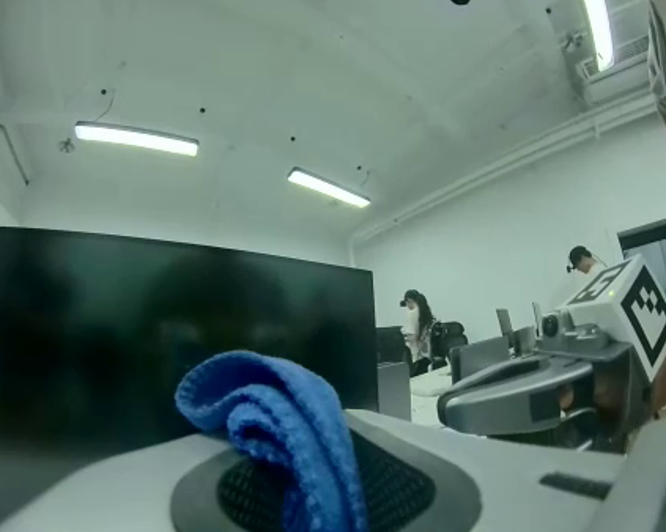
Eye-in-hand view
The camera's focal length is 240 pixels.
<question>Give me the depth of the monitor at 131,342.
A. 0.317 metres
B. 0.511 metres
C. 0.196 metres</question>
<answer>C</answer>
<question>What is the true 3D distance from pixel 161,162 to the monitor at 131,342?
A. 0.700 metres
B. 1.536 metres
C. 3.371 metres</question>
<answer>C</answer>
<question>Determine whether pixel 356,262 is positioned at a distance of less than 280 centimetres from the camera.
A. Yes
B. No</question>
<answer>B</answer>
